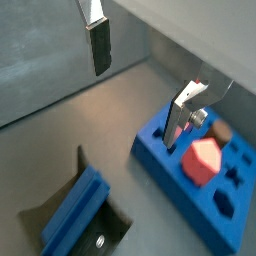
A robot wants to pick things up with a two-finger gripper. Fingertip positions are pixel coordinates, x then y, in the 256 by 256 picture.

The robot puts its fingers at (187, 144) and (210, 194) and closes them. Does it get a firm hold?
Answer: Yes

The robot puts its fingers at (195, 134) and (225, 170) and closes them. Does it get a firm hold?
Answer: No

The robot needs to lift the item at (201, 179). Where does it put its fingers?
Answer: [[183, 145], [214, 186]]

